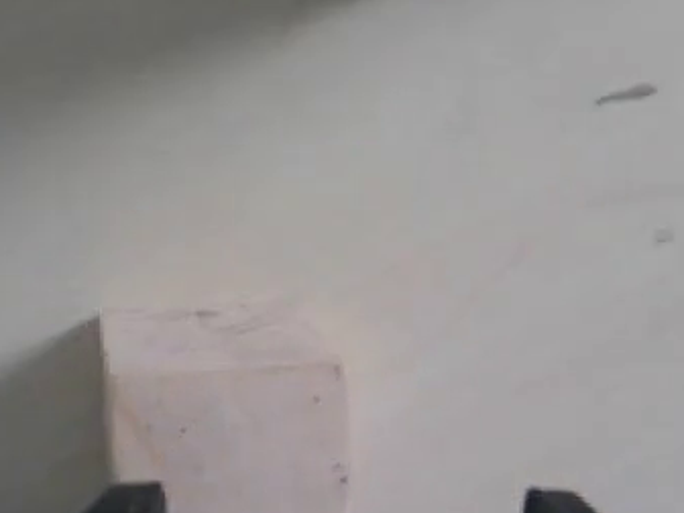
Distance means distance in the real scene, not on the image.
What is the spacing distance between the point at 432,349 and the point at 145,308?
0.06 meters

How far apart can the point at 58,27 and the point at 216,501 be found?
0.09m

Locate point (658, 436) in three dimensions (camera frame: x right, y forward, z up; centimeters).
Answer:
(7.2, 22.7, -4.1)

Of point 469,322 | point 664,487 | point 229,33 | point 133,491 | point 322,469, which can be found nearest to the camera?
point 133,491

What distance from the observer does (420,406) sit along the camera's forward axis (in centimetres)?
21.0

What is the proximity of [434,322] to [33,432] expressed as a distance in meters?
0.08

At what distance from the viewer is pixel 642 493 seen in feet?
0.75

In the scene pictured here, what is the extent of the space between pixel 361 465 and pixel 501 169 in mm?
68

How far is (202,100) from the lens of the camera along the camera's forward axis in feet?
0.61

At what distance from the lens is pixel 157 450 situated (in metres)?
0.16

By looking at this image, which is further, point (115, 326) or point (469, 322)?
point (469, 322)

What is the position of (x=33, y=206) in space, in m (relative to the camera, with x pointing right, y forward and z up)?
(-0.056, 0.183, 0.009)

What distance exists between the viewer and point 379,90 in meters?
0.20

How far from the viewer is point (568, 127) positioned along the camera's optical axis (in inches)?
8.13

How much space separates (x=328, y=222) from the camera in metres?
0.20

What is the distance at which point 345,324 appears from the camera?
0.664 feet

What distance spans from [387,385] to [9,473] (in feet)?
0.25

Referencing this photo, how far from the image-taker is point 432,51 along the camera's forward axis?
196 mm

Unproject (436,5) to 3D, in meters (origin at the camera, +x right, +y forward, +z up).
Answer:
(0.018, 0.195, 0.048)

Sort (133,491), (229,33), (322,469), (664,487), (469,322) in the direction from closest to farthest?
(133,491) → (322,469) → (229,33) → (469,322) → (664,487)

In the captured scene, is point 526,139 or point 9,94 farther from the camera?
point 526,139

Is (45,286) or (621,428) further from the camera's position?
(621,428)
